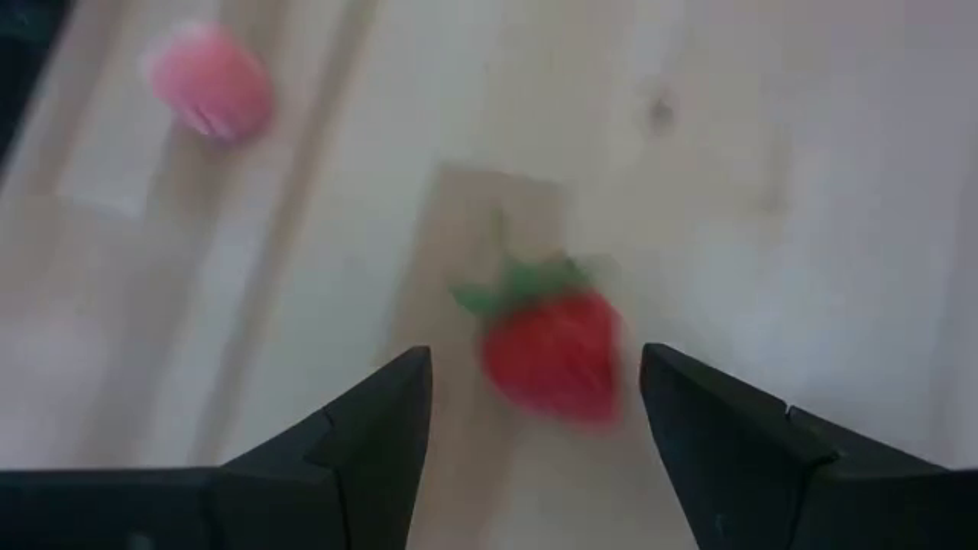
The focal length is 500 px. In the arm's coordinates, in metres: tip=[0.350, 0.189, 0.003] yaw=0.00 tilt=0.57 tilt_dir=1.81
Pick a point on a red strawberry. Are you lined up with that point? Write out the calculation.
Red strawberry: pixel (553, 350)
Going straight down, the gripper lands at: (540, 362)
Error right in the image ~ 0.003 m
Error up in the image ~ 0.002 m
Image right, in the arm's axes = (cos(yaw), sin(yaw)) = (cos(0.00), sin(0.00)) = (1.000, 0.000)
Image up, in the arm's axes = (-sin(yaw), cos(yaw)) = (0.000, 1.000)
Move = error right * image right + error up * image up = 0.003 * (1.000, 0.000) + 0.002 * (0.000, 1.000) = (0.003, 0.002) m
Target = tip + move = (0.350, 0.189) + (0.003, 0.002) = (0.353, 0.191) m
Distance to move = sqrt(0.003**2 + 0.002**2) = 0.004 m
Lined up (within 0.02 m)? 0.004 < 0.02, so yes
